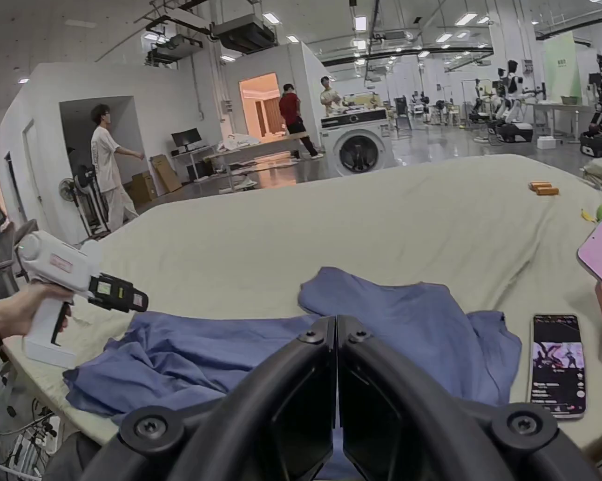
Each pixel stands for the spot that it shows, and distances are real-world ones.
Distance from pixel column 522, row 137 to pixel column 175, row 120? Tell me briefly. Looks like 7.79 m.
What's farther from the viewpoint: pixel column 521, row 16 or pixel column 540, row 222? Tell me briefly. Pixel column 521, row 16 is the farther one.
Please report the distance between the lens and pixel column 522, row 137. Tell me briefly. Around 3.31 m.
